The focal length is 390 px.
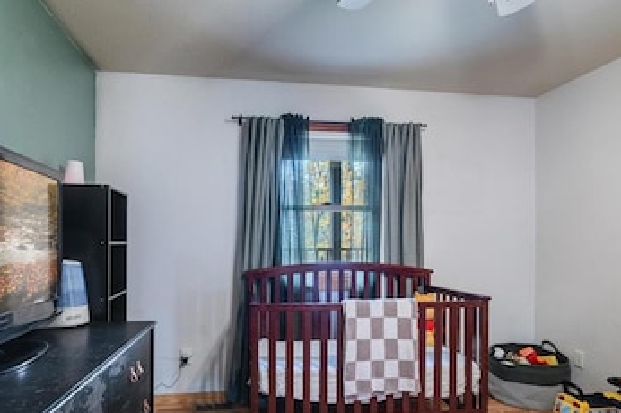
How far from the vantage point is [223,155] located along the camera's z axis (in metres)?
2.85

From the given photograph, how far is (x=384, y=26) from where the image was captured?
2.27 metres

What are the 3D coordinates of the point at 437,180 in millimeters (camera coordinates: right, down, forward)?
(979, -177, 3177)

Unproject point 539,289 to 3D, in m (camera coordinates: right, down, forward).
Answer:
(1.83, 0.70, 3.19)

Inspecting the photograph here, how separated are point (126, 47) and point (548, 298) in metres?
3.48

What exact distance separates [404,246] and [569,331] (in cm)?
135

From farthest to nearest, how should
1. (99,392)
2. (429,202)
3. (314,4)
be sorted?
(429,202) → (314,4) → (99,392)

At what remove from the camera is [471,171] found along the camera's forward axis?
3.24 m

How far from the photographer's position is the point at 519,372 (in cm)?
263

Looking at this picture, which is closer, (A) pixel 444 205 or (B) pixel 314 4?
(B) pixel 314 4

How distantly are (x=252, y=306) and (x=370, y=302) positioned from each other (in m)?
0.63

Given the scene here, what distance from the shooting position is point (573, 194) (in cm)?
296

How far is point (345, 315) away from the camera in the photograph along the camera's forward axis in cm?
203

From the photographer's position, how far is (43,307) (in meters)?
1.49

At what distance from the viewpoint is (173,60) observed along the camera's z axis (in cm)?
259

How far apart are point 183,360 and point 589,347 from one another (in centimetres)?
283

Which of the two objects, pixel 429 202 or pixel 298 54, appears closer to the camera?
pixel 298 54

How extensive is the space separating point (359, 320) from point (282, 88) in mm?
1801

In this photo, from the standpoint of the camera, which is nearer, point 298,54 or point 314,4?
point 314,4

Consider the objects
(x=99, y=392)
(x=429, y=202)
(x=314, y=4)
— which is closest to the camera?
(x=99, y=392)

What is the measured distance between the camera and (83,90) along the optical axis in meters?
2.50

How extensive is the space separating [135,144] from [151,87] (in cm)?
42

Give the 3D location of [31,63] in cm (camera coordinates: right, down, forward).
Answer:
(-132, -65, 185)
